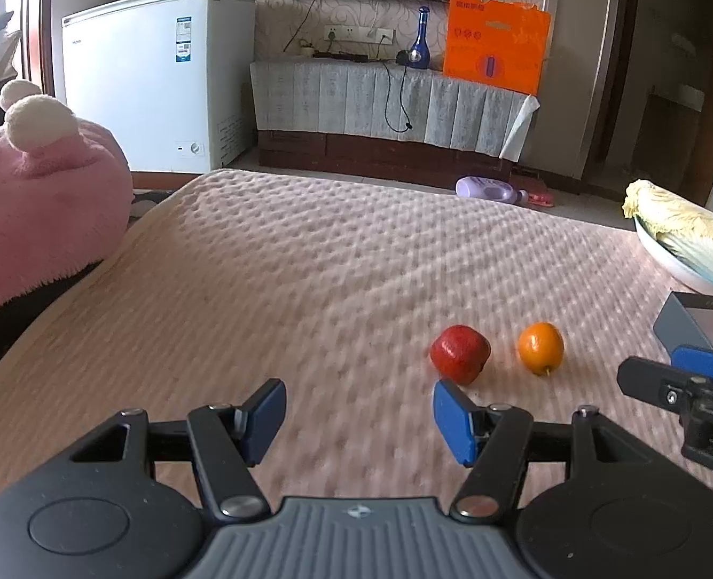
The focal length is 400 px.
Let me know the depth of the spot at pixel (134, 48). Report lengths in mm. 1258
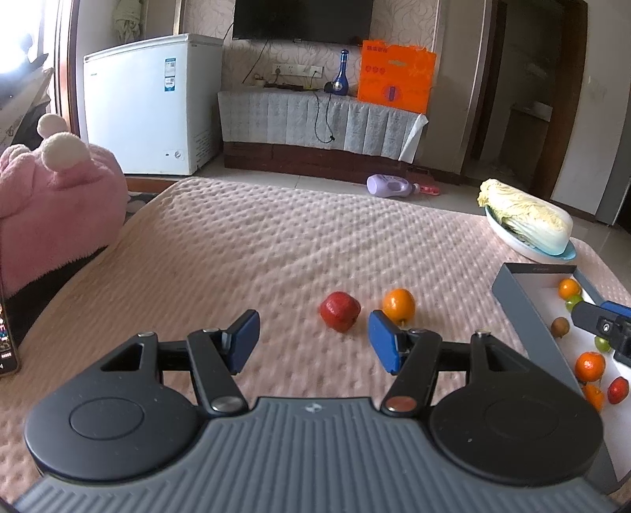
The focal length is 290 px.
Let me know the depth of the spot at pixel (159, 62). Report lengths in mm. 1213
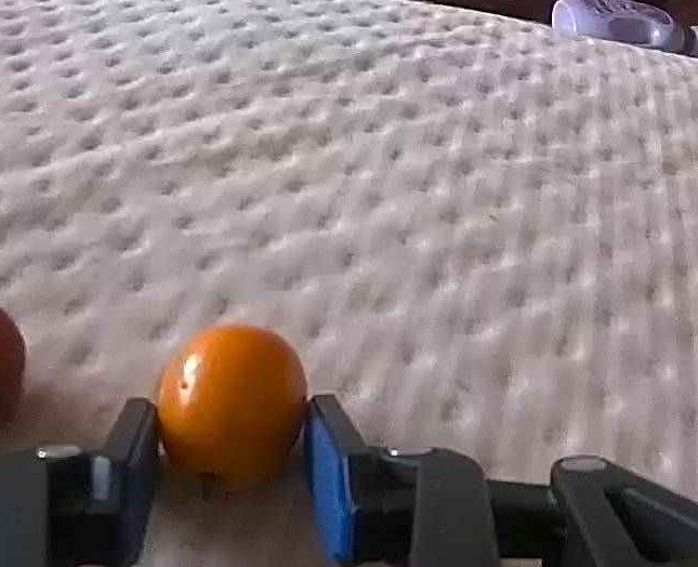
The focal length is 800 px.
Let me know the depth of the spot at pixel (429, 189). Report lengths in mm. 260
